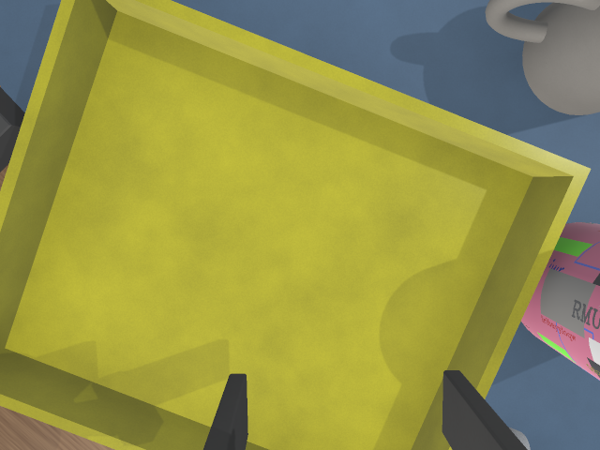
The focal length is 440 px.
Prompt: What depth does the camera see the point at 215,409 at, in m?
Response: About 0.266 m

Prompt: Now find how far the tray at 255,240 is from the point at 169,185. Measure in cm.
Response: About 5.9 cm

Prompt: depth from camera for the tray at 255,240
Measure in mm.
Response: About 255 mm

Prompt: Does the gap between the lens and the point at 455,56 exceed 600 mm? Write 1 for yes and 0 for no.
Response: 0

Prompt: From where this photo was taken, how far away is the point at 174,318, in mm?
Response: About 260 mm

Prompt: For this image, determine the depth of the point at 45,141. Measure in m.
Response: About 0.226 m

